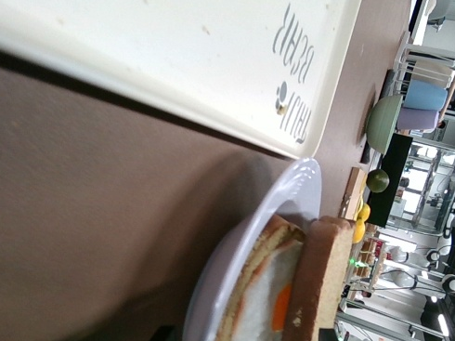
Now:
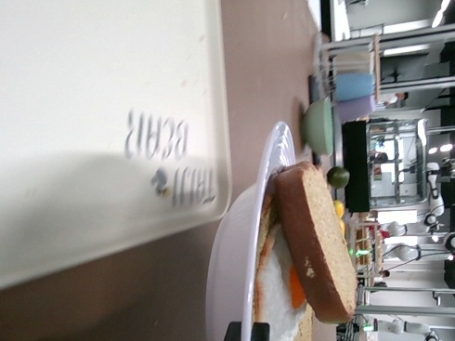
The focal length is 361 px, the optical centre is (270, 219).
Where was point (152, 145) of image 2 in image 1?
[290, 52]
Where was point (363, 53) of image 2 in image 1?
[445, 66]
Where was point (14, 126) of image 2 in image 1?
out of view
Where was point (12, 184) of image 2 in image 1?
[198, 10]
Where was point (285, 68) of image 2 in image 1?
[379, 49]
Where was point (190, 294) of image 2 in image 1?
hidden
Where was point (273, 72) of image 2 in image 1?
[372, 47]
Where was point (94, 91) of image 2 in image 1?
out of view
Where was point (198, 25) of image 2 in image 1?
out of view
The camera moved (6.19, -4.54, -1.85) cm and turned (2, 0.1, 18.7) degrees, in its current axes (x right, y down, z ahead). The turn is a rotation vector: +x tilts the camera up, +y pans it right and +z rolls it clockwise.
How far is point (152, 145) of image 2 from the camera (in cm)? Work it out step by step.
In image 1: (290, 52)
Lens distortion: small
Without the rotation = (290, 52) rotated by (-2, -0.1, -18.7) degrees = (237, 69)
Shift in x = 237 − 152 = 85 px
Pixels from centre = 237 − 270 = -33 px
Depth = (focal length × move right − pixels from centre × move ahead) / shift = (361 × 6.19 − (-33) × (-1.85)) / 85 = (2234.59 − 61.05) / 85 = 2173.54 / 85 = 25.6 cm
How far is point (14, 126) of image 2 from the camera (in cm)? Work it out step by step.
In image 1: out of view, so can't triangulate
Depth by eye ≈ 15.6 cm
